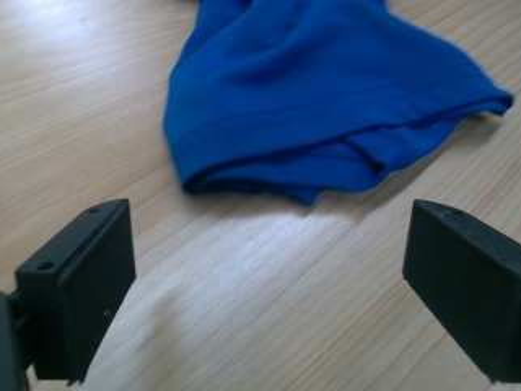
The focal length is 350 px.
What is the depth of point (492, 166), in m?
0.162
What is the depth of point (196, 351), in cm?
11.9
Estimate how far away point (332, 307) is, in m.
0.128
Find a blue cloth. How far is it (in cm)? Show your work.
Location: (321, 93)
Opposite edges: (168, 101), (512, 101)
Span in the image = 512 - 168 = 344 px
True span ≈ 15.8 cm
Distance = focal length * true span / span in the image = 350 * 15.8 / 344 = 16.1 cm
